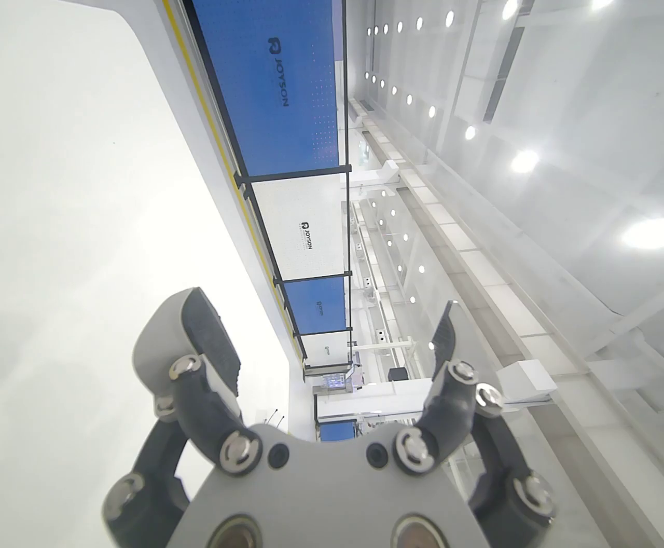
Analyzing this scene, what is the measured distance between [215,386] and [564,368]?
3.894m

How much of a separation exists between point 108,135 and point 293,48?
1990 millimetres

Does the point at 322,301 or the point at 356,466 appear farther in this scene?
the point at 322,301

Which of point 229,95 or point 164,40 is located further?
point 229,95

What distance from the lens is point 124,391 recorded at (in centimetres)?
23.7

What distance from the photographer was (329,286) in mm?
2886

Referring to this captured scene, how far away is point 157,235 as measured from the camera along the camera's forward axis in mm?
310

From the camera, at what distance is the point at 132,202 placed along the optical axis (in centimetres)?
27.0

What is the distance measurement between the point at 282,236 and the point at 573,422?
364.2cm

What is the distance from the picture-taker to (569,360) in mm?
2677

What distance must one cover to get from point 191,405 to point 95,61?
0.368 m

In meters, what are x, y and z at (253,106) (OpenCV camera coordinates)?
(-0.535, -1.384, 1.783)

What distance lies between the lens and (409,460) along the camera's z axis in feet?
0.187

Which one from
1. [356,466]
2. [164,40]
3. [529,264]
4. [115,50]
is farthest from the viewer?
[529,264]

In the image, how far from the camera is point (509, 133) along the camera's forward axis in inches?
118.54

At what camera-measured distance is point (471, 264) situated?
371.9cm

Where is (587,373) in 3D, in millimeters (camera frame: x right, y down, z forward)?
(2953, 950, 2526)

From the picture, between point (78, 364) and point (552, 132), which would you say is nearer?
point (78, 364)

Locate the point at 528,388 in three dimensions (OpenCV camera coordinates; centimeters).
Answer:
(224.4, 109.2, 255.2)

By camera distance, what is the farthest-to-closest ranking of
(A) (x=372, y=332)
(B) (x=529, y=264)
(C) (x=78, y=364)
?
(A) (x=372, y=332), (B) (x=529, y=264), (C) (x=78, y=364)

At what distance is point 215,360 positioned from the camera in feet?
0.311

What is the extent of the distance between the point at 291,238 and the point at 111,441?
2.313m

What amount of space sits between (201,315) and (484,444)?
4.47 inches
